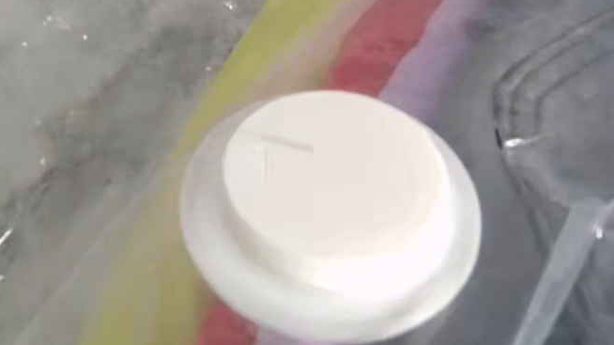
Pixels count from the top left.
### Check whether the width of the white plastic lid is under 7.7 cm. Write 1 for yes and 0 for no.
1

